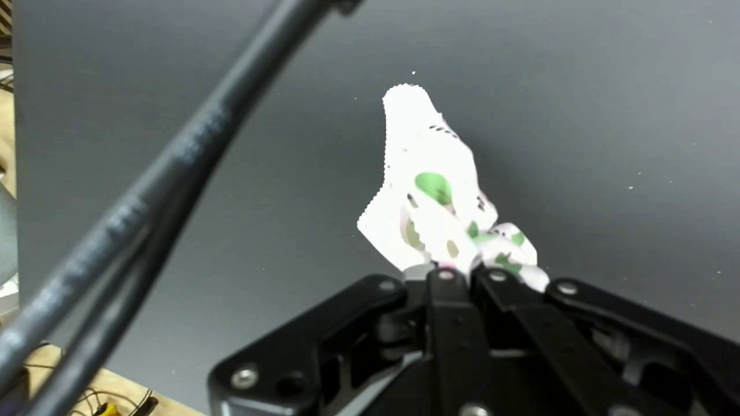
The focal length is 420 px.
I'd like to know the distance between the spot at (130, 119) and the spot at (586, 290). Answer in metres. approx 0.444 m
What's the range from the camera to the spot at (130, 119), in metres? Its depth is about 0.425 m.
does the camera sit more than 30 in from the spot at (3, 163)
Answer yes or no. yes
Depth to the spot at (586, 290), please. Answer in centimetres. About 11.9 cm.
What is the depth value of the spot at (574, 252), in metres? Estimated at 0.377 m.
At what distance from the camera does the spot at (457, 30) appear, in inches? It's roughly 13.0 in from the lens.
